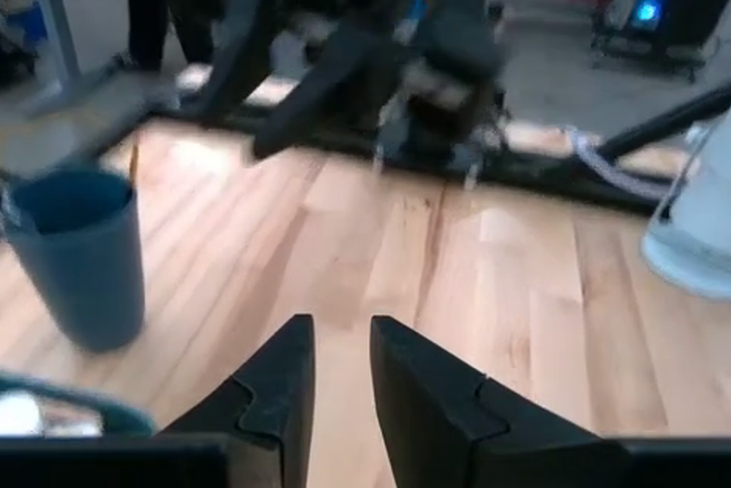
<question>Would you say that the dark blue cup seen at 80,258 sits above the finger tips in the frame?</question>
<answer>Yes.</answer>
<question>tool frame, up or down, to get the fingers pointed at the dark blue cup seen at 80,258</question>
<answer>Shift down.</answer>
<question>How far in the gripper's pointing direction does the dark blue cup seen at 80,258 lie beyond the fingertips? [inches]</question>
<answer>7.5 inches from the fingertips.</answer>
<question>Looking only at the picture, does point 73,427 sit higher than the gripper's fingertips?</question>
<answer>No.</answer>
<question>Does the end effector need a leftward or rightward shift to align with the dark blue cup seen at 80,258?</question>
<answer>Left!</answer>
